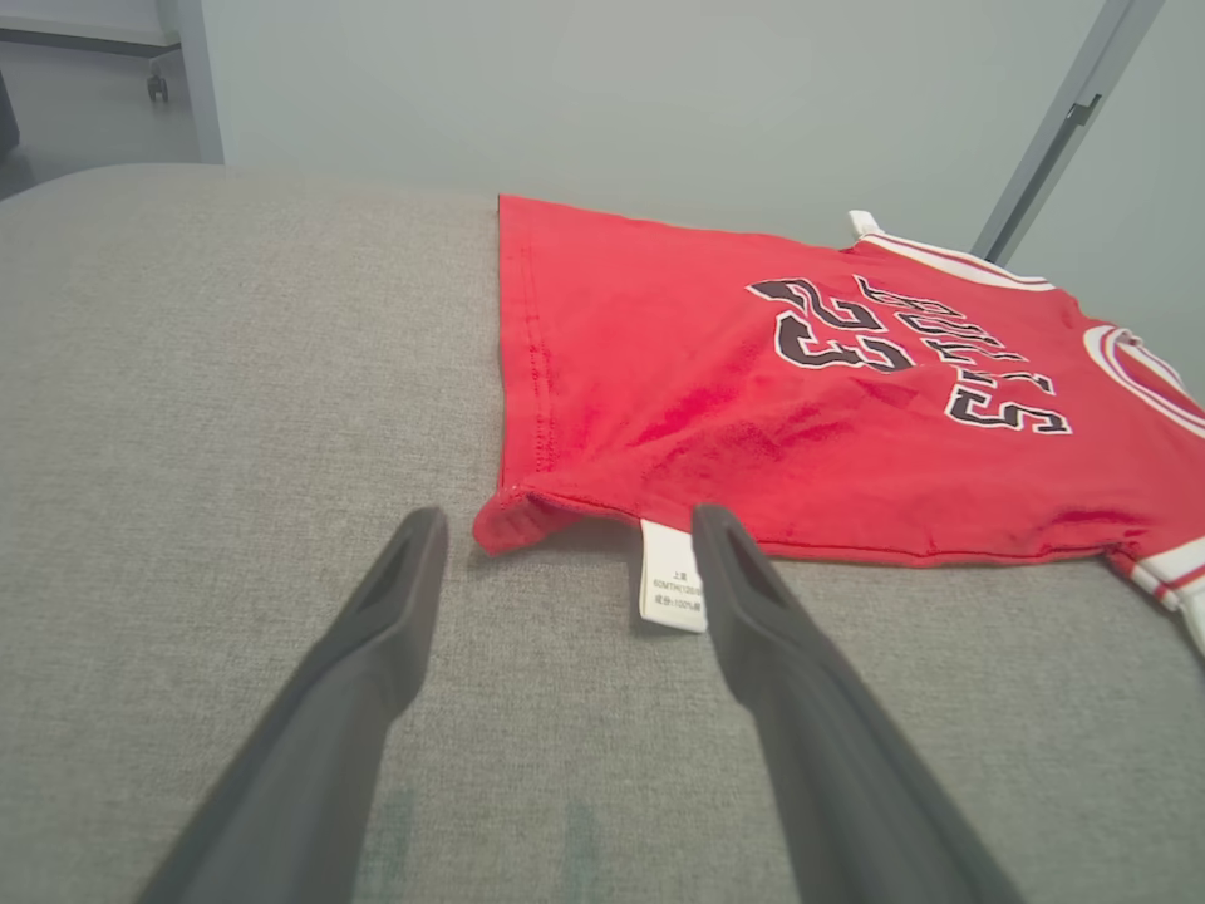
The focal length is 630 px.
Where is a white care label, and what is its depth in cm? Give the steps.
Position in the image: (672, 585)
Opposite edges: (672, 626), (674, 528)
Apparent size = √((674 - 672)² + (626 - 528)²) = 98 px
Real size ≈ 3.0 cm
Distance from the camera = focal length · real size / apparent size = 630 · 3.0 / 98 = 19.3 cm
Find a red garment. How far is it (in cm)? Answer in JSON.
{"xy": [878, 393], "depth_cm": 27.4}
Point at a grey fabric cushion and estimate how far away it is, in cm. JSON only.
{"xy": [131, 406], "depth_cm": 21.7}
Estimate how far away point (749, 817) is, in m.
0.16
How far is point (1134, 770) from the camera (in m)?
0.19
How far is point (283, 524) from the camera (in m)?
0.19
